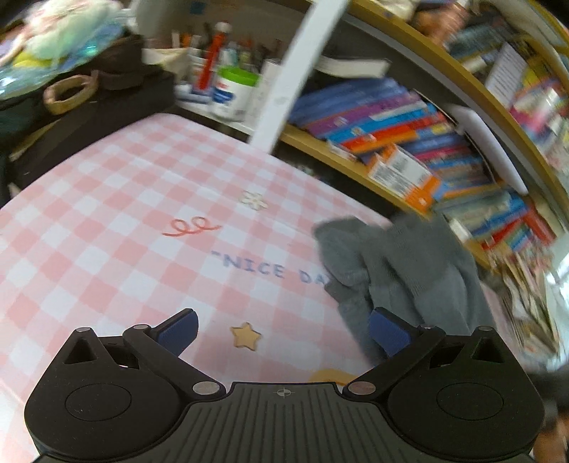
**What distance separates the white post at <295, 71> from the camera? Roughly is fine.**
14 inches

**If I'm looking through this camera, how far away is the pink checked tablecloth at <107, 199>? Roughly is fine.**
9 inches

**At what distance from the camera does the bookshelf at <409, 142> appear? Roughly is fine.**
18 inches

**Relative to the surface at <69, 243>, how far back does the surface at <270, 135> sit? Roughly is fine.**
10 inches

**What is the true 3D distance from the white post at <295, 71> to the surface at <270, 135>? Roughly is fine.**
5 inches

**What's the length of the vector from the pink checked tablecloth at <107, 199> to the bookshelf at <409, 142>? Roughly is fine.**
21 inches

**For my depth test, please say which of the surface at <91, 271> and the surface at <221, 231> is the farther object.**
The surface at <221, 231>

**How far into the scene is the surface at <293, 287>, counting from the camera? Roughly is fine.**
10 inches

